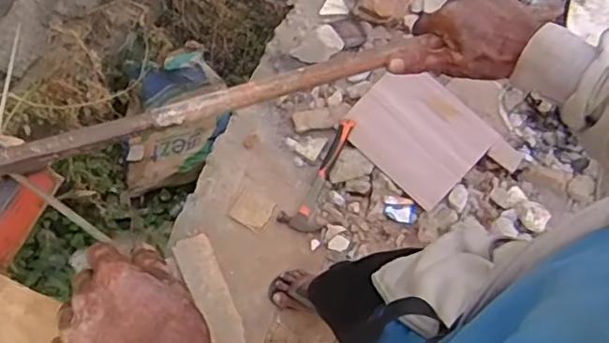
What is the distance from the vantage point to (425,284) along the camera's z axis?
1.751 feet

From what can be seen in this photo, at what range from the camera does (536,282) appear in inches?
12.98

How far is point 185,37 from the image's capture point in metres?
2.19

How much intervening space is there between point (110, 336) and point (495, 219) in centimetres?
126.7

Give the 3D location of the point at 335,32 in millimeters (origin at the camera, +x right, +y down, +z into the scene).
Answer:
(90, -398, 1675)

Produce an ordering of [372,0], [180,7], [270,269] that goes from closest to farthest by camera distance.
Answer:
[270,269]
[372,0]
[180,7]

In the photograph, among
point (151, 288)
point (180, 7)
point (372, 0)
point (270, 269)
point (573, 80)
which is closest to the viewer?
point (151, 288)

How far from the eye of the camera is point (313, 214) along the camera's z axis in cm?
153.1

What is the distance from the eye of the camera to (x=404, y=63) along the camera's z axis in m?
0.55

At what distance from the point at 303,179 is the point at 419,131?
0.34m

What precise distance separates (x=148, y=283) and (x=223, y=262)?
1.09 m

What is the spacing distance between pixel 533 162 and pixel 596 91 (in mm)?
1104

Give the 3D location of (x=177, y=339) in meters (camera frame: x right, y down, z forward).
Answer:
(-0.082, 0.108, 0.376)

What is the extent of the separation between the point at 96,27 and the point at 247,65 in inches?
21.94

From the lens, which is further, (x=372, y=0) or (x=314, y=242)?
(x=372, y=0)

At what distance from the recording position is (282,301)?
4.691ft

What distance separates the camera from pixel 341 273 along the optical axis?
942 mm

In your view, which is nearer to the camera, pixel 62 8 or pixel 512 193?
pixel 512 193

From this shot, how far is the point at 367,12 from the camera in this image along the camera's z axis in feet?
5.55

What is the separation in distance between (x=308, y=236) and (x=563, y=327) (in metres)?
1.24

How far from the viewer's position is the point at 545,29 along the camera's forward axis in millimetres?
517

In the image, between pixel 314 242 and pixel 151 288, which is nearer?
pixel 151 288

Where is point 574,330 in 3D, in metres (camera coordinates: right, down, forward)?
(0.127, 0.075, 0.275)
